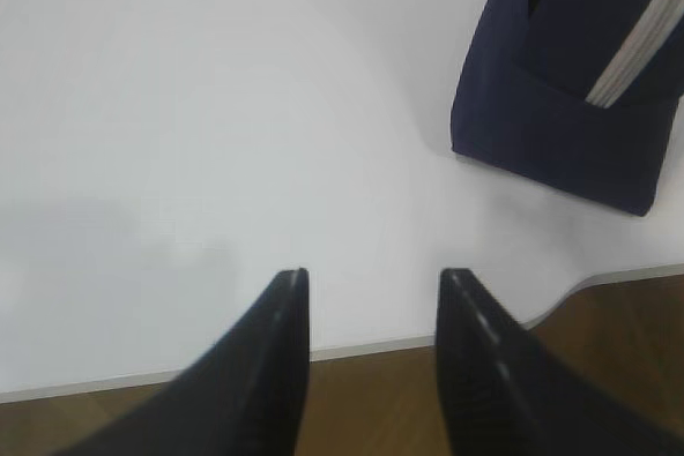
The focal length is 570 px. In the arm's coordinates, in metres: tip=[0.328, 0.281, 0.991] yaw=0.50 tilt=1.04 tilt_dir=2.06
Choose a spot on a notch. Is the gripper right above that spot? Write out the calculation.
Notch: at (570, 296)
Going straight down, the gripper lands: below the picture
Offset right in the picture ≈ 0.128 m
Offset up in the picture ≈ 0.102 m
Picture right, in the arm's axes = (cos(yaw), sin(yaw)) = (cos(0.50), sin(0.50)) = (0.878, 0.479)
Picture up, in the arm's axes = (-sin(yaw), cos(yaw)) = (-0.479, 0.878)
Move = offset right * picture right + offset up * picture up = 0.128 * (0.878, 0.479) + 0.102 * (-0.479, 0.878) = (0.064, 0.151) m
New position = tip + move = (0.328, 0.281) + (0.064, 0.151) = (0.392, 0.432) m
Length of the move = sqrt(0.064^2 + 0.151^2) = 0.164 m
Lined up (within 0.02 m)? 0.164 >= 0.02, so no
